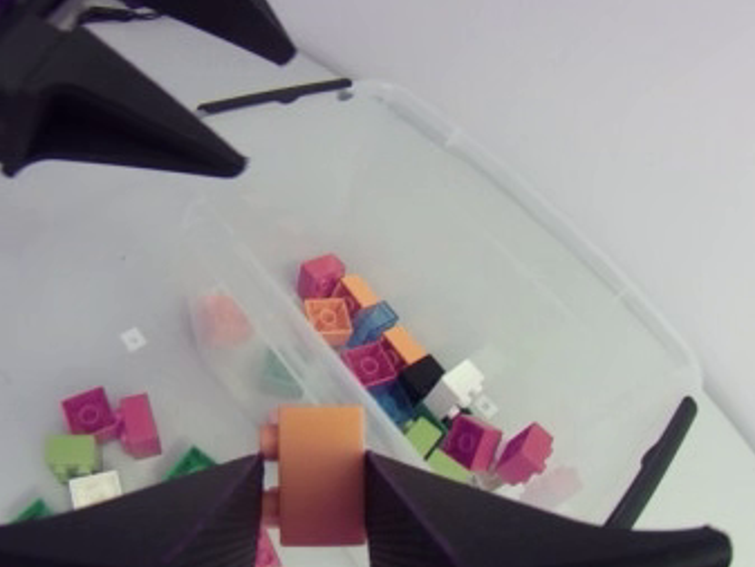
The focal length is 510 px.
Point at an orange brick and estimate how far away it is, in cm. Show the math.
Position in the image: (323, 471)
Edge pixels: (311, 403), (314, 545)
Size in pixels = √((314 − 311)² + (545 − 403)²) = 142 px
True size ≈ 3.0 cm
Distance from the camera = focal length × true size ÷ size in pixels = 510 × 3.0 ÷ 142 = 10.8 cm
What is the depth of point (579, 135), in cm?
48.8
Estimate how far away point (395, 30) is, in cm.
59.5
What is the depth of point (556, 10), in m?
0.428
